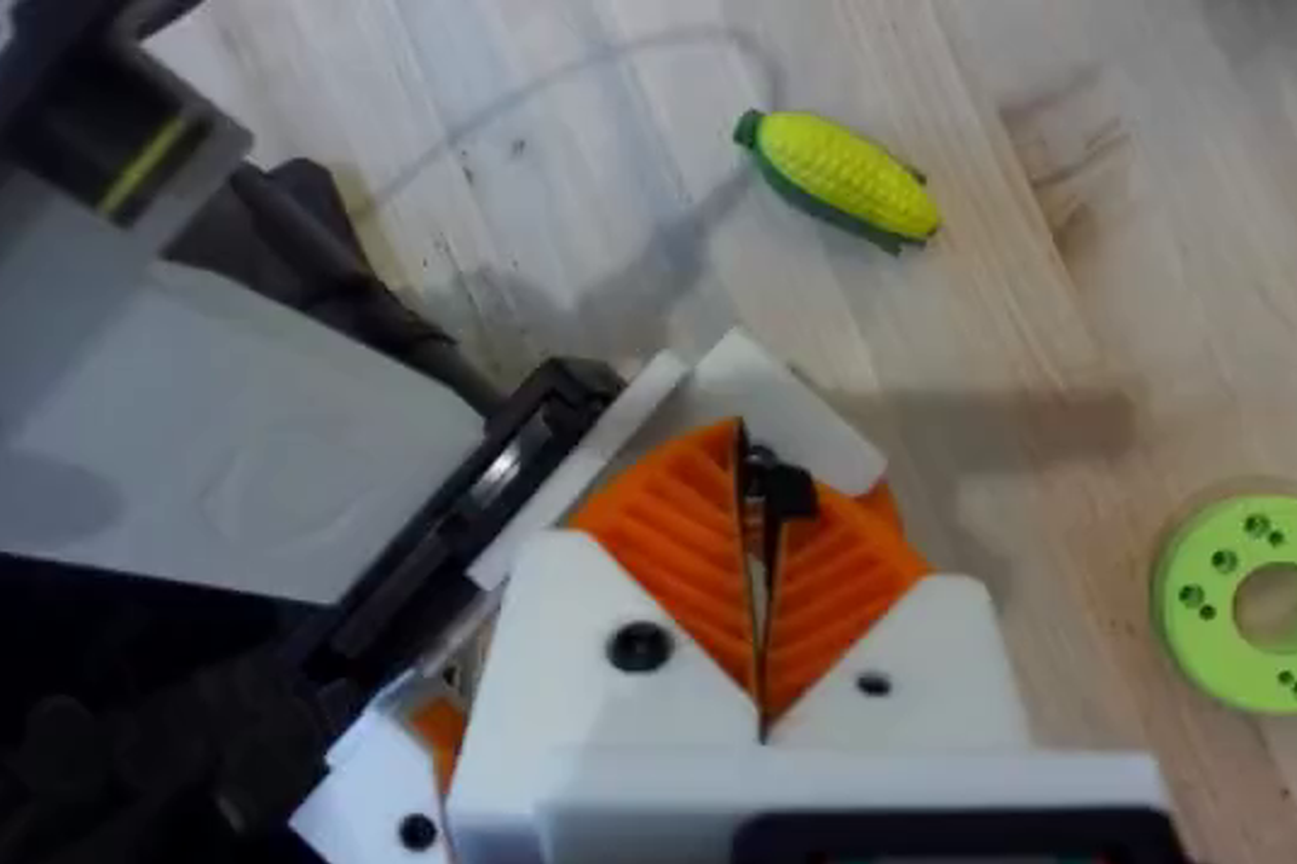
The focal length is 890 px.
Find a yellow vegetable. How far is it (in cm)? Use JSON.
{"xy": [838, 177], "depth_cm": 36.0}
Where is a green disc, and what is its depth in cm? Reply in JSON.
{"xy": [1283, 676], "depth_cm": 35.8}
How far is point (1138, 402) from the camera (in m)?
0.376
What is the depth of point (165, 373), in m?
0.153
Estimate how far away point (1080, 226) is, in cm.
37.7
